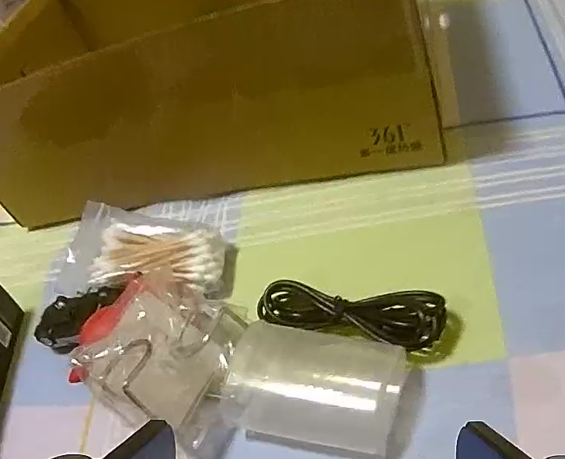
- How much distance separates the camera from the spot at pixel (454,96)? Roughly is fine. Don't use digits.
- Thirty-nine centimetres
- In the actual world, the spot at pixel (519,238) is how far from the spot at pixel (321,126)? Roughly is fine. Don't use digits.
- Thirteen centimetres
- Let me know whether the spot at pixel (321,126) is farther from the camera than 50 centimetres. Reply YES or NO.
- NO
